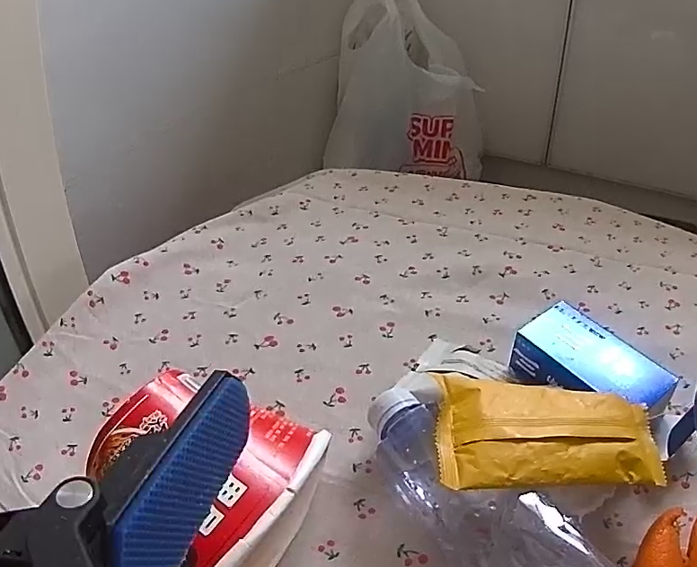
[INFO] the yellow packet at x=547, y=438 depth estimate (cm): 27
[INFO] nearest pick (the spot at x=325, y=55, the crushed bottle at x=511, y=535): crushed bottle at x=511, y=535
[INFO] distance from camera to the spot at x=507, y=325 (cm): 43
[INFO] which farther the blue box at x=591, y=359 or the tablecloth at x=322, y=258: tablecloth
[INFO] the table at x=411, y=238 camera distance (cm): 54
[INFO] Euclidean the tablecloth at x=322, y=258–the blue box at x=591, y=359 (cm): 26
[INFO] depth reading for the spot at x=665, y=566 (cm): 23
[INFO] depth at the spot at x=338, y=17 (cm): 95
